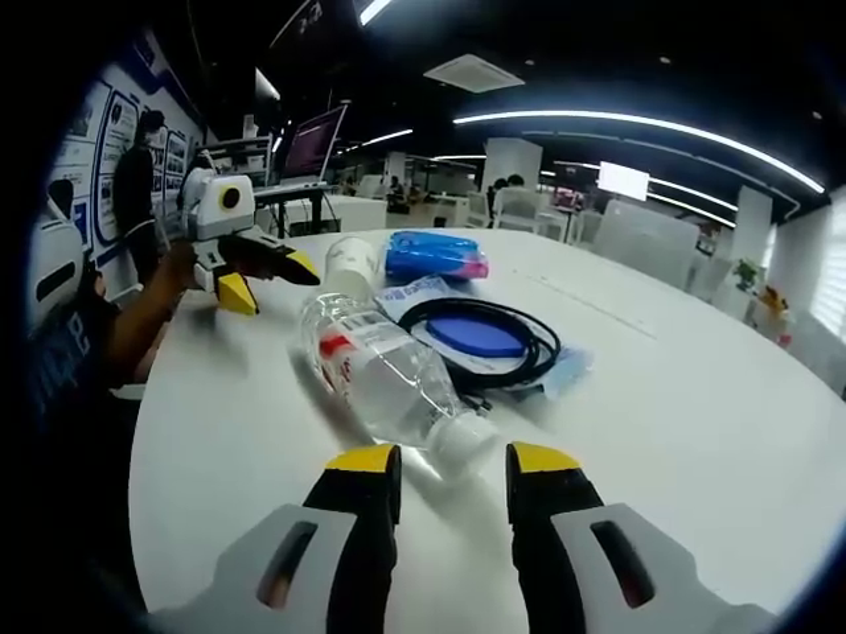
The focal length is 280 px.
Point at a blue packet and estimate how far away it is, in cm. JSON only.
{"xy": [436, 254], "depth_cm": 34.8}
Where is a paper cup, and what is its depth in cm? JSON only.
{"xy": [350, 262], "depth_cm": 28.0}
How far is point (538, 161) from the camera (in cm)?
446.1
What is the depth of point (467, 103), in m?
3.66
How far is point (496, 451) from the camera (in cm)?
15.7
